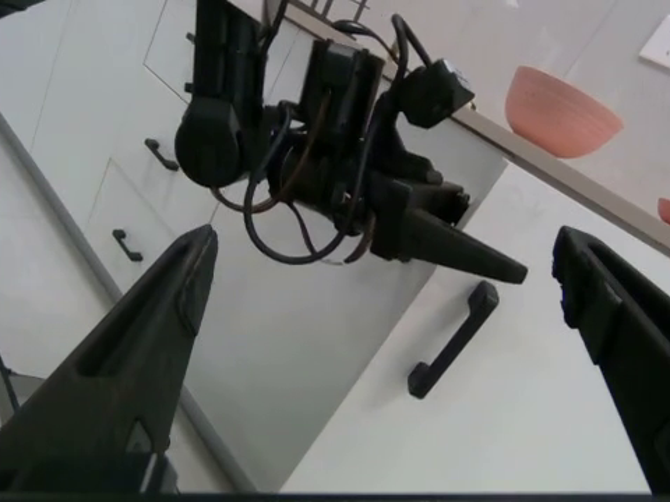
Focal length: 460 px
What depth does the camera see pixel 570,398 at?
Close to 46.2 cm.
Pixel 84,59 to the door handle at pixel 454,339, how far?
Best guess: 119.3 cm.
Depth estimate for the door handle at pixel 454,339, please.
I'd estimate 51.1 cm.
Is the distance from the camera to pixel 335,335 greater than the distance to pixel 423,243?
Yes
Who is nearer to the camera, pixel 84,59 or pixel 250,476?
Going with pixel 250,476.
What distance is pixel 97,116 from the camera at?
Roughly 115.8 cm.
